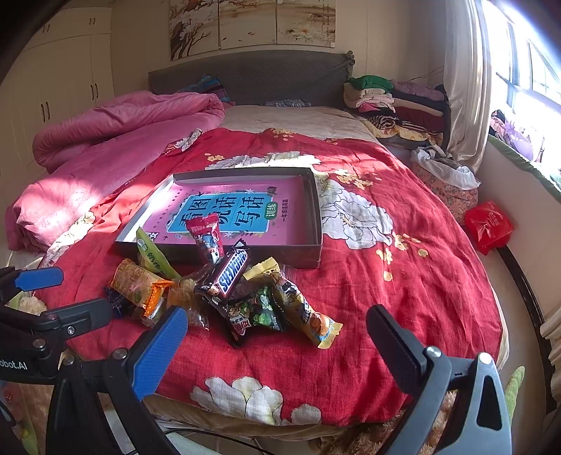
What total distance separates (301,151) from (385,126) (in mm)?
1201

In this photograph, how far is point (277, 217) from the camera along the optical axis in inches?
13.12

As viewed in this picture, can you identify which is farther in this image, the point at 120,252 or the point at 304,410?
the point at 120,252

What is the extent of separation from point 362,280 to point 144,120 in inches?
37.87

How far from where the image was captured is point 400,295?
23.1 cm

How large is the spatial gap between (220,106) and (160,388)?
118.0 cm

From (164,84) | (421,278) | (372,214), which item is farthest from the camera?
(164,84)

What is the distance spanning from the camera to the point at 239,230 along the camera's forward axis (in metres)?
0.32

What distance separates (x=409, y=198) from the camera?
0.38m

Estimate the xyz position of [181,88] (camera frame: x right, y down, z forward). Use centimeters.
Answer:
(-103.3, -166.7, 165.8)

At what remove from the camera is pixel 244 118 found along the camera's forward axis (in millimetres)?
1102

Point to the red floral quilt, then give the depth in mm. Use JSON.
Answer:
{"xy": [403, 280], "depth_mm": 246}

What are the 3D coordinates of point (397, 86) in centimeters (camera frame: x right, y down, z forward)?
(98.9, -131.8, 121.3)

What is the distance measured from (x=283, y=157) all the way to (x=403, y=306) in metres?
0.46

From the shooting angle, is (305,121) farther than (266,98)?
No

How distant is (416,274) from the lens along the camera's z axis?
0.814ft

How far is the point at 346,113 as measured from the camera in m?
1.38

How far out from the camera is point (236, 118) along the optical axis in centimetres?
111.8
